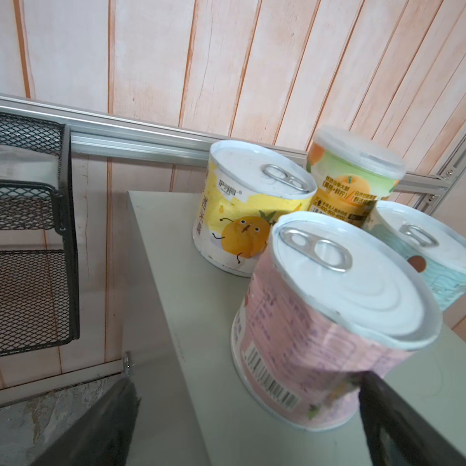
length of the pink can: 9.3 centimetres.
